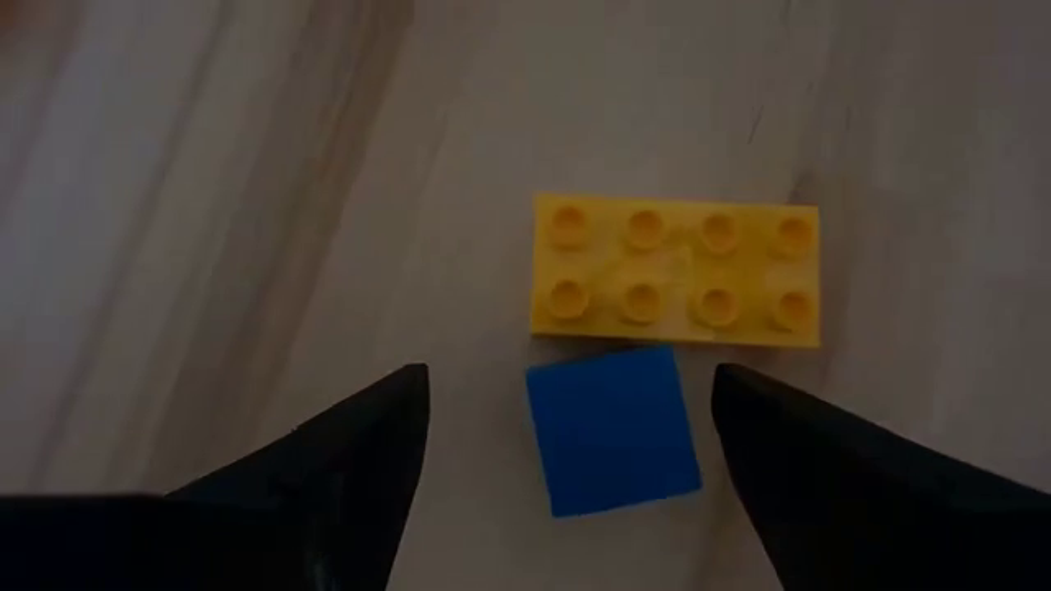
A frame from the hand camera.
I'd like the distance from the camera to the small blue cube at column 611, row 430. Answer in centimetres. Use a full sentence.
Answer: The distance between the lens and the small blue cube at column 611, row 430 is 10.4 centimetres.
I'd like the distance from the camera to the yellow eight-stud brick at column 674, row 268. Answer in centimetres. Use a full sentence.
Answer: The distance between the lens and the yellow eight-stud brick at column 674, row 268 is 11.7 centimetres.
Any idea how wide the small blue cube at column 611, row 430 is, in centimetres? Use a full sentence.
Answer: The width across the small blue cube at column 611, row 430 works out to 3.0 centimetres.
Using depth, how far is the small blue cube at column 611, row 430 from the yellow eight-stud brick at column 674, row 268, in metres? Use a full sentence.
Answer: The small blue cube at column 611, row 430 and the yellow eight-stud brick at column 674, row 268 sit about 0.038 metres from each other.
